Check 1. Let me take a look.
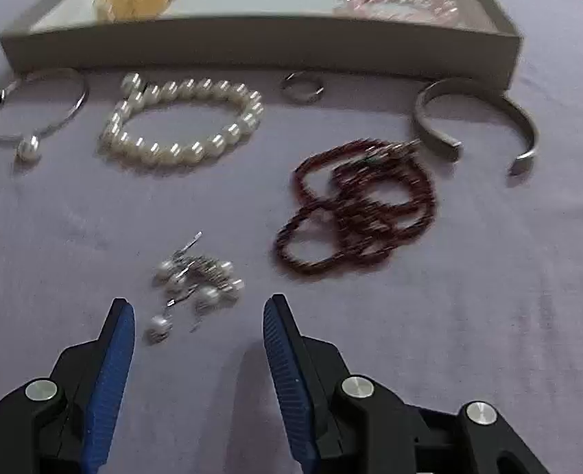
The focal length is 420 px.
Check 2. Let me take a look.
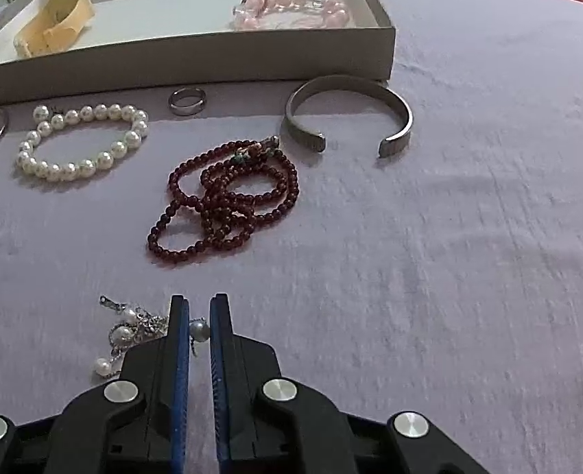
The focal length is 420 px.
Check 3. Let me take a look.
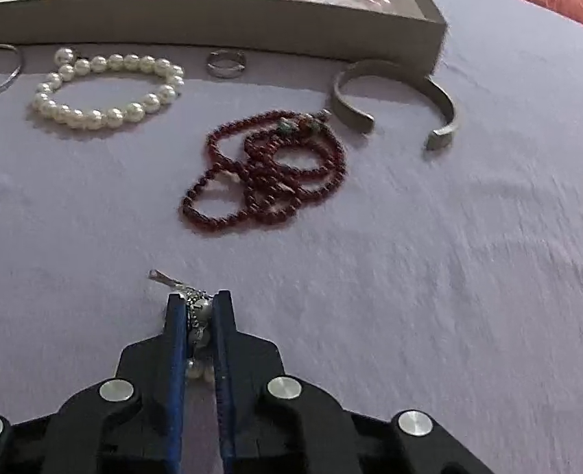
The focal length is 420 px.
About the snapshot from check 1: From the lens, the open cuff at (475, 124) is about 193 millimetres away.
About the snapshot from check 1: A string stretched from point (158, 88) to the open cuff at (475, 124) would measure 165 millimetres.
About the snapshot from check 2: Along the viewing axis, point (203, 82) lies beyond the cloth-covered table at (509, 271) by 79 millimetres.
